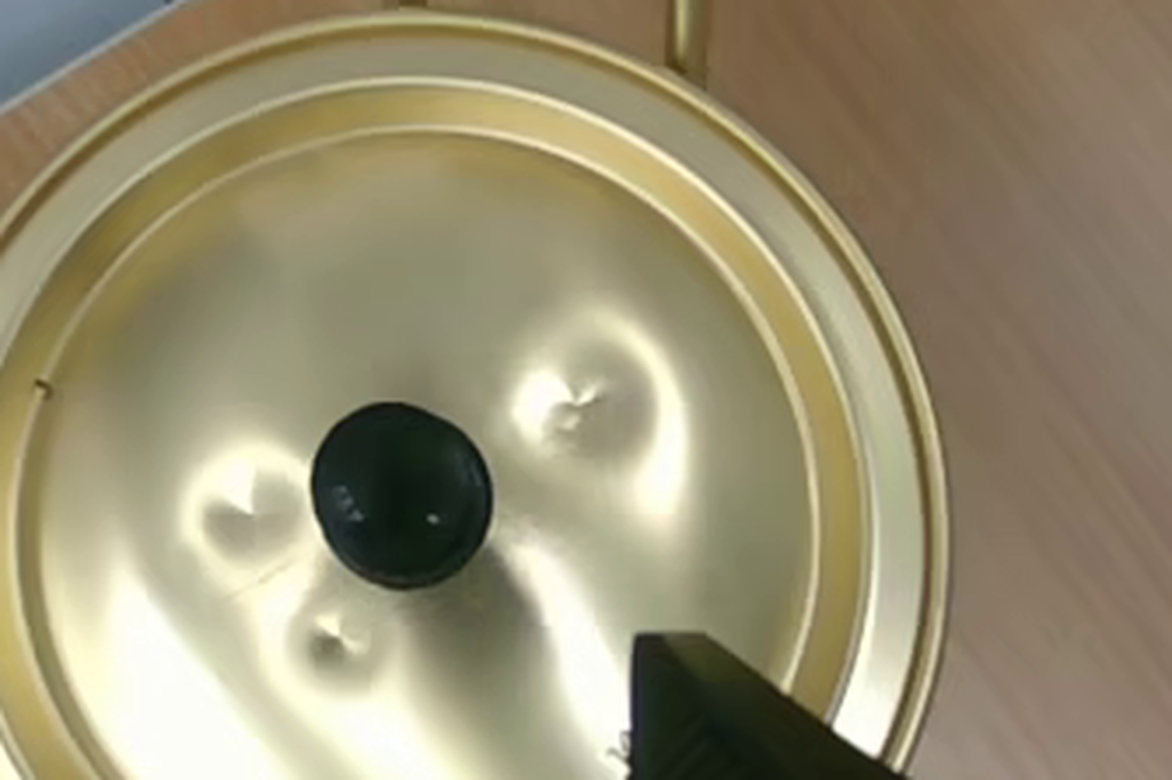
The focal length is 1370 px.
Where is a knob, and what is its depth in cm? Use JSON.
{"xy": [397, 498], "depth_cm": 19.3}
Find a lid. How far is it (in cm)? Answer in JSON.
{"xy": [271, 666], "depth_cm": 22.0}
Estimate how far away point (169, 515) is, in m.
0.23
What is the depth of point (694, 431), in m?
0.22
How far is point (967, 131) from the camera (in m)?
0.29
